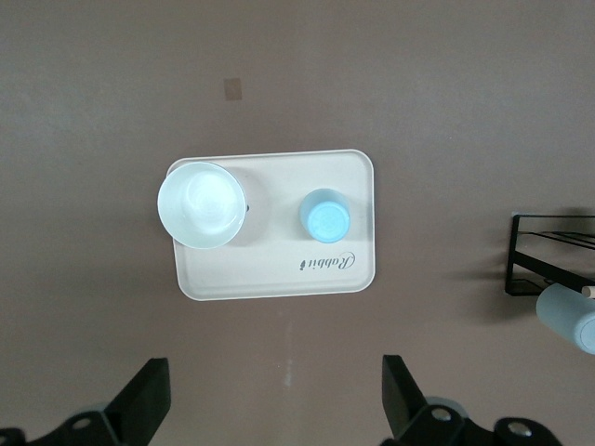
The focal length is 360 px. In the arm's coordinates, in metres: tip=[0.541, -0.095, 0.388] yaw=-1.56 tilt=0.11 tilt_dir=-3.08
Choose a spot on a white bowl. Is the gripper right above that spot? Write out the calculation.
White bowl: pixel (201, 200)
Spot straight below the gripper: (291, 216)
Error right in the picture: about -0.132 m
Error up in the picture: about 0.030 m
Picture right, in the arm's axes = (cos(yaw), sin(yaw)) = (cos(-1.56), sin(-1.56)) = (0.011, -1.000)
Picture up, in the arm's axes = (-sin(yaw), cos(yaw)) = (1.000, 0.011)
Move = error right * picture right + error up * picture up = -0.132 * (0.011, -1.000) + 0.030 * (1.000, 0.011) = (0.029, 0.132) m
Target = tip + move = (0.541, -0.095) + (0.029, 0.132) = (0.570, 0.037) m
Distance to move = sqrt(0.029^2 + 0.132^2) = 0.135 m
Lined up (within 0.02 m)? 0.135 >= 0.02, so no
